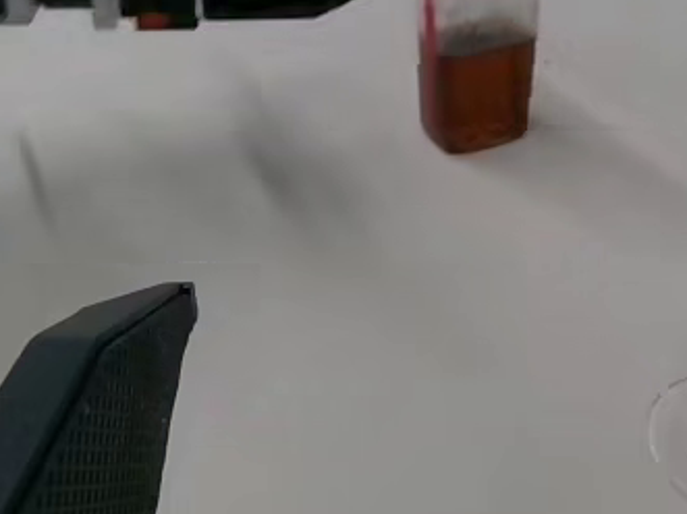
The range from the camera to the spot at (424, 295) is 35.1 centimeters.
The range from the camera to the spot at (376, 332) is 33.7 centimeters.
The range from the camera to the spot at (567, 390) is 30.7 centimeters.
The range from the camera to the spot at (158, 11) is 34.9 centimeters.
The range from the camera to the spot at (482, 440) is 29.4 centimeters.
The range from the camera to the spot at (546, 106) is 45.7 centimeters.
The depth at the spot at (385, 222) is 39.0 centimeters.
